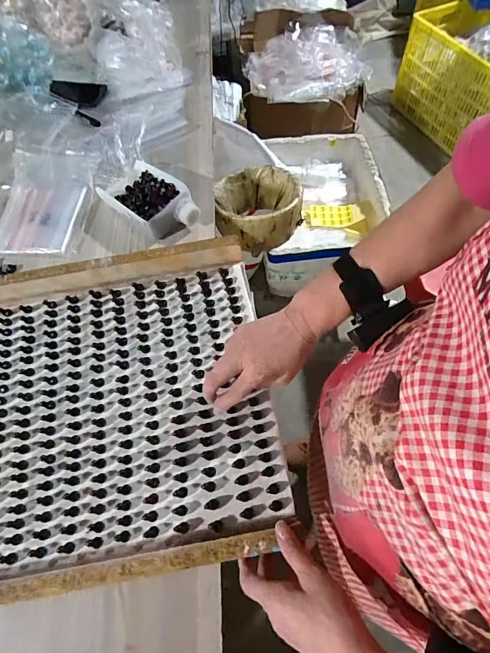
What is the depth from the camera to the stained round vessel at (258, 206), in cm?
77.4
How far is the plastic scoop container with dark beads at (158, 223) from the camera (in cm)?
67.3
